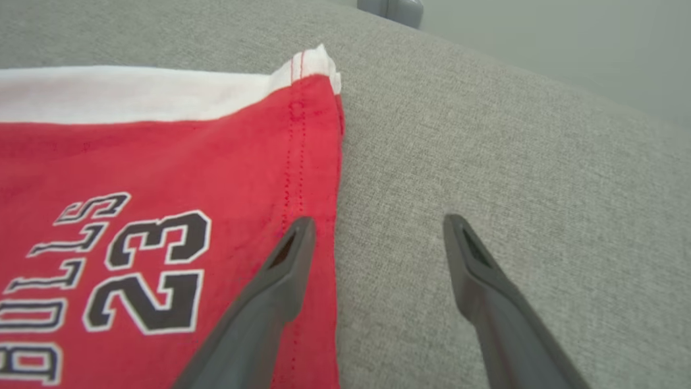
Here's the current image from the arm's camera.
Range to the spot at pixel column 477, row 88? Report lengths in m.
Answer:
0.187m
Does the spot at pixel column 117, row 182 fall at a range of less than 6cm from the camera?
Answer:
No
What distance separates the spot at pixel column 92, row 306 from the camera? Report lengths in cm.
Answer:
9.4cm
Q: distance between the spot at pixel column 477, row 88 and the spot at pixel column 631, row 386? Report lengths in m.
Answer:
0.156m
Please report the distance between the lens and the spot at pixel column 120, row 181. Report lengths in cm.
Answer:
12.3cm
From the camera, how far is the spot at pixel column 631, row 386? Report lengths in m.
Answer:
0.103m
